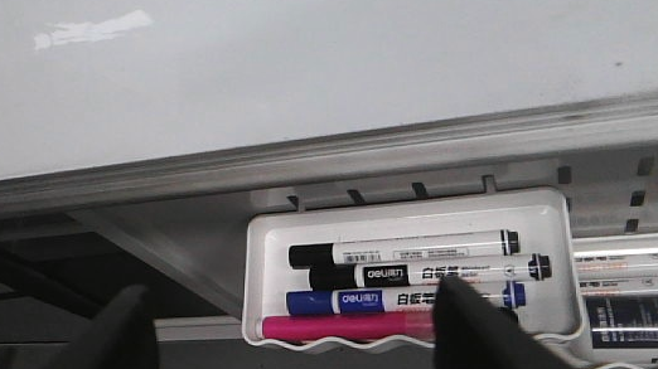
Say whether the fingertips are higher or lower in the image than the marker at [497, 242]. lower
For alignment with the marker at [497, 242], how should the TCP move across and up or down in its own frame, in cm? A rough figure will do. right 12, then down 10
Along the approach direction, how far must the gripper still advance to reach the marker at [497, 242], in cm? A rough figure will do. 23
